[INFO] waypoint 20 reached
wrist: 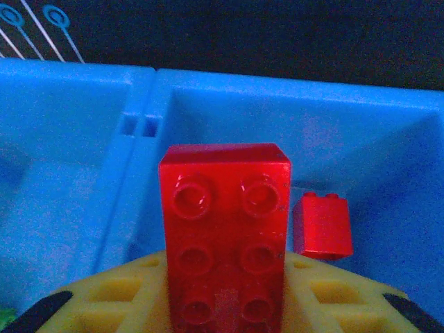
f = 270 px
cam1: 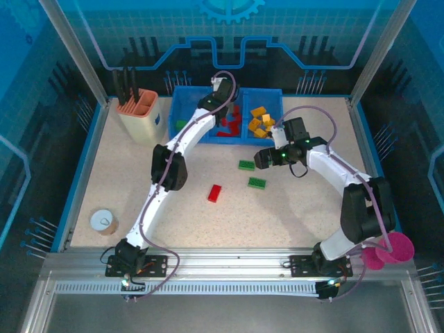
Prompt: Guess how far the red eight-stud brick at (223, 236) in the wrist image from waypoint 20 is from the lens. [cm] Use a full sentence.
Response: The distance between the lens and the red eight-stud brick at (223, 236) in the wrist image from waypoint 20 is 7.1 centimetres.

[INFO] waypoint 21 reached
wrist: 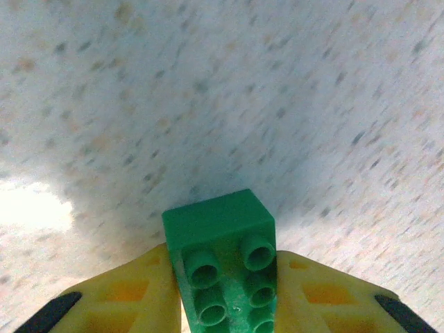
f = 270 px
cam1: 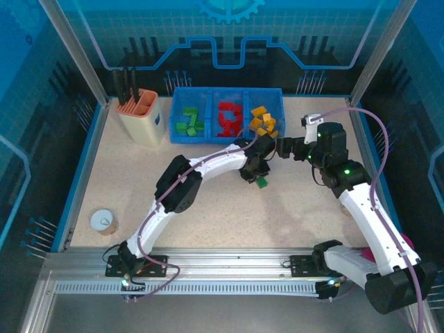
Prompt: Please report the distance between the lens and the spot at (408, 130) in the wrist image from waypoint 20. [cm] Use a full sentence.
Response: The depth of the spot at (408, 130) in the wrist image from waypoint 20 is 13.8 centimetres.

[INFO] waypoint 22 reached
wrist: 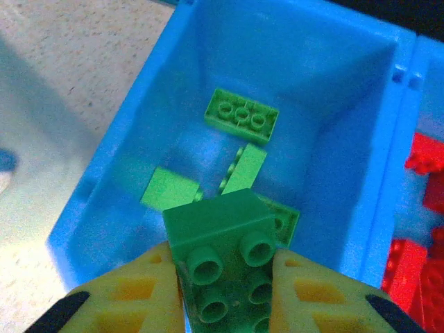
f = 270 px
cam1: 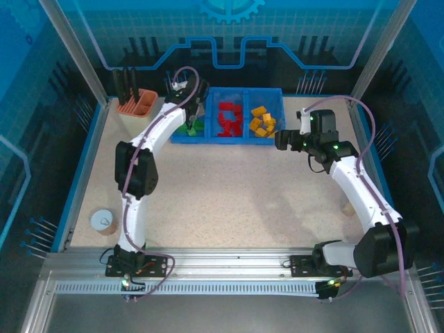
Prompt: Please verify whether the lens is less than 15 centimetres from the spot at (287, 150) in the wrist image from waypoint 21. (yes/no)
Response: yes

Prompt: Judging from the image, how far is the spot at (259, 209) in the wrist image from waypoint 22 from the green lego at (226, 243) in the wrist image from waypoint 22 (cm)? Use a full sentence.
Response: distance from the spot at (259, 209) in the wrist image from waypoint 22 to the green lego at (226, 243) in the wrist image from waypoint 22 is roughly 1.5 centimetres

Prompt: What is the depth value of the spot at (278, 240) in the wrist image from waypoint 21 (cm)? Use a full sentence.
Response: The distance between the lens and the spot at (278, 240) in the wrist image from waypoint 21 is 10.8 centimetres.

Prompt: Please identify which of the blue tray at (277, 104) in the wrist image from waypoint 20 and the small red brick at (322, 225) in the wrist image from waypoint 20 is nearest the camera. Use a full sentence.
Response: Between the blue tray at (277, 104) in the wrist image from waypoint 20 and the small red brick at (322, 225) in the wrist image from waypoint 20, the one that comes first in depth is the blue tray.

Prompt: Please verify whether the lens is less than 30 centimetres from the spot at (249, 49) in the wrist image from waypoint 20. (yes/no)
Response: yes

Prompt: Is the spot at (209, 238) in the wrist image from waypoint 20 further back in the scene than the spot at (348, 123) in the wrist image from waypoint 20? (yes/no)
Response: no

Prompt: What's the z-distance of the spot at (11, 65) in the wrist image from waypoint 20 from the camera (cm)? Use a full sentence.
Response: The spot at (11, 65) in the wrist image from waypoint 20 appears at a camera distance of 14.7 centimetres.

